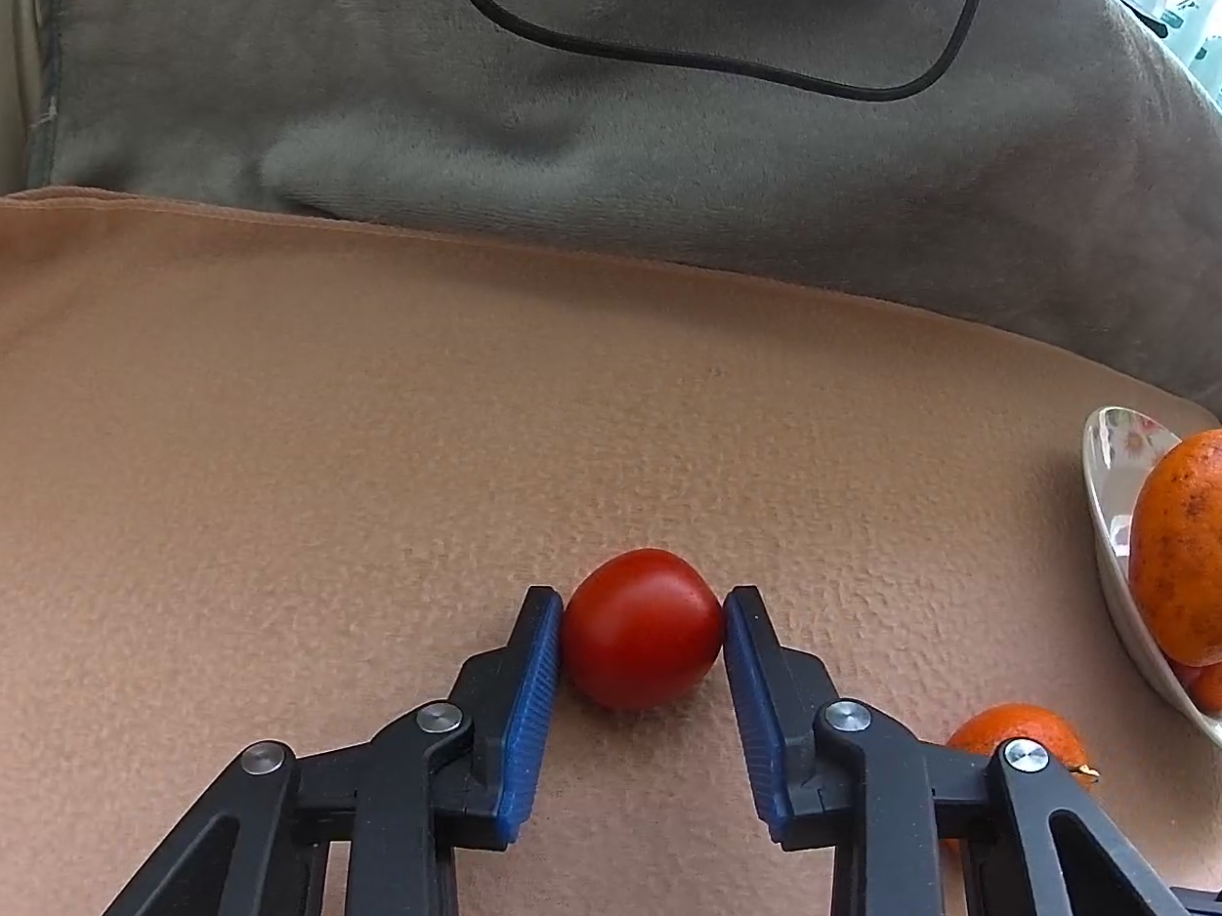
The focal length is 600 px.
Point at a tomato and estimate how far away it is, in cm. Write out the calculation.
Position in the image: (642, 626)
Endpoints: (570, 679), (706, 586)
Span in pixels = sqrt((706 - 570)^2 + (679 - 586)^2) = 165 px
Real span ≈ 3.2 cm
Depth = focal length * real span / span in pixels = 600 * 3.2 / 165 = 11.6 cm
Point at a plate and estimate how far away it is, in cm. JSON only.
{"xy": [1124, 440], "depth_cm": 21.1}
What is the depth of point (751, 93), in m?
0.158
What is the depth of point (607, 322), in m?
0.189
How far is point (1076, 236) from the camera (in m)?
0.196
